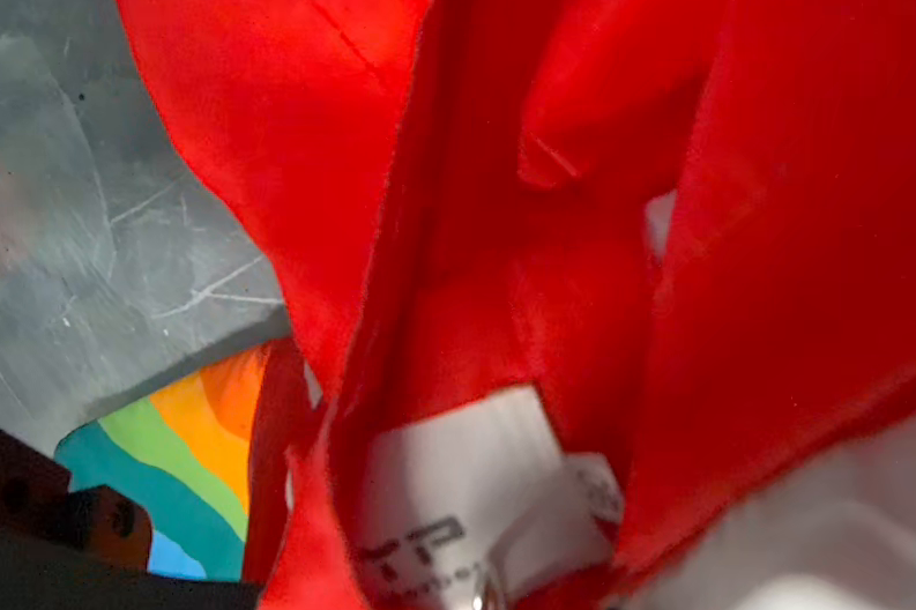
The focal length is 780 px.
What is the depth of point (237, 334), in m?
0.256
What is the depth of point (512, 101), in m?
0.103
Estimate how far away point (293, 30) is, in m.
0.111
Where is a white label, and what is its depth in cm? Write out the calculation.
Pixel: (475, 493)
Endpoints: (356, 550), (584, 468)
Size in the image = sqrt((584 - 356)^2 + (550 - 468)^2) = 242 px
Physical size: about 2.9 cm
Distance from the camera = focal length * physical size / size in the image = 780 * 2.9 / 242 = 9.3 cm
